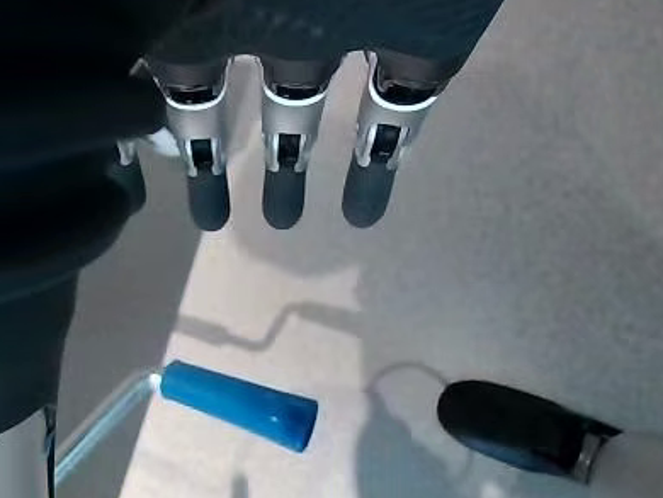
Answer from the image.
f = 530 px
[request] How far does the camera sit from the spot at x=412, y=347? Answer in metres.
[reply] Around 0.571 m.
[request] Estimate the real-world distance between the spot at x=412, y=347 and the spot at x=349, y=315. Answer in metres.
[reply] Around 0.072 m.
[request] Of the spot at x=650, y=169 and the spot at x=454, y=432, is the latter farther from the camera?
[reply] No.
